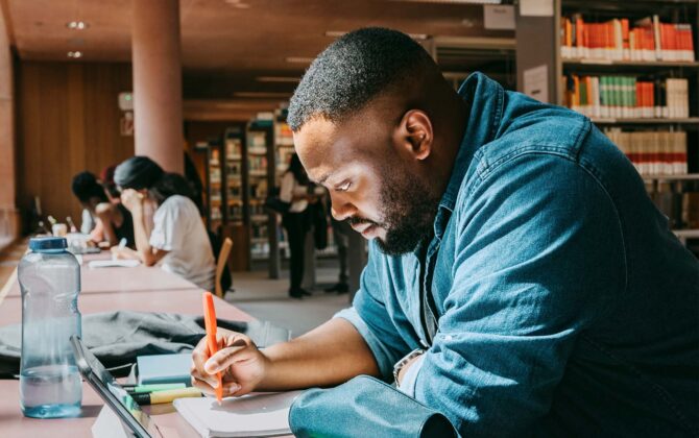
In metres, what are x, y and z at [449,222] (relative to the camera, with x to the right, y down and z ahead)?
(0.14, 0.01, 1.05)

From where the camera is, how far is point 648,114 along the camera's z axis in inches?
214

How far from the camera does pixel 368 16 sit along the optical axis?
30.1 ft

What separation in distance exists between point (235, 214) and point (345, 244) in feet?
10.5

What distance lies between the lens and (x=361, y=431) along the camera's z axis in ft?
2.73

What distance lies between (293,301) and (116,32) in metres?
4.55

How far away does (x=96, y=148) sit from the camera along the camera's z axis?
36.9ft

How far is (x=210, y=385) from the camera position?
120cm

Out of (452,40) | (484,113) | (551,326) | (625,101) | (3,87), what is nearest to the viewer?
(551,326)

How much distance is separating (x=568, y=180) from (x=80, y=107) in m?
11.4

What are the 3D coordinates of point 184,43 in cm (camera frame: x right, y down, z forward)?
(-231, -246, 1039)

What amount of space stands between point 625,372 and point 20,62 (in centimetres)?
1177

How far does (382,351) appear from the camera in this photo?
4.70 feet

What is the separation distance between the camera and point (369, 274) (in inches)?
56.6

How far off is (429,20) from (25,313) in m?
8.91

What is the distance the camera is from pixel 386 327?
4.67 feet

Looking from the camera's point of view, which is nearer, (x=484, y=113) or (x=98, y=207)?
(x=484, y=113)

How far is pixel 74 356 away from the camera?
112 centimetres

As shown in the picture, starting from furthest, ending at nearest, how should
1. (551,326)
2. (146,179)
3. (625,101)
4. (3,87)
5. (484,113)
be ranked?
(3,87)
(625,101)
(146,179)
(484,113)
(551,326)

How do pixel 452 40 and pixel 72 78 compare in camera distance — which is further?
pixel 72 78

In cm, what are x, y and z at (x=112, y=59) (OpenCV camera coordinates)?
(-360, -242, 1129)

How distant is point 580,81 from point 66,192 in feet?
27.2

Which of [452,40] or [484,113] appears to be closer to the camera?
[484,113]
